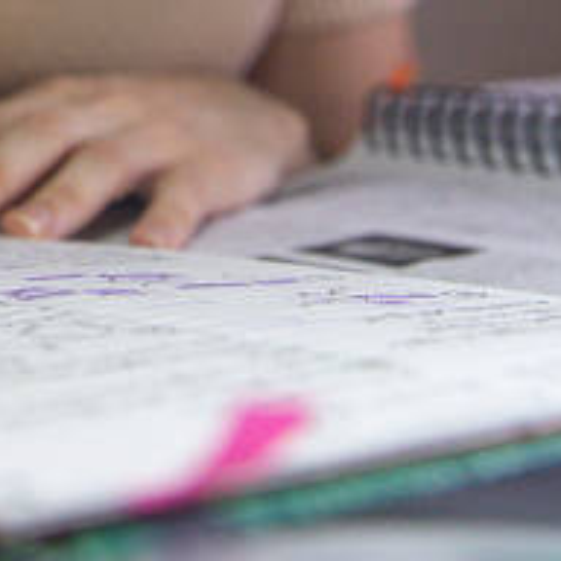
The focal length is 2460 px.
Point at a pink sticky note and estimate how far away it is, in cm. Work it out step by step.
Location: (232, 457)
Edge pixels: (135, 515), (302, 404)
Size in pixels = sqrt((302 - 135)**2 + (515 - 404)**2) = 201 px
Actual size ~ 3.6 cm
Depth = focal length * actual size / size in pixels = 2460 * 3.6 / 201 = 44.1 cm
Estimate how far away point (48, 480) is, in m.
0.419
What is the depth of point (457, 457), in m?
0.463
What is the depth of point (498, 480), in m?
0.471
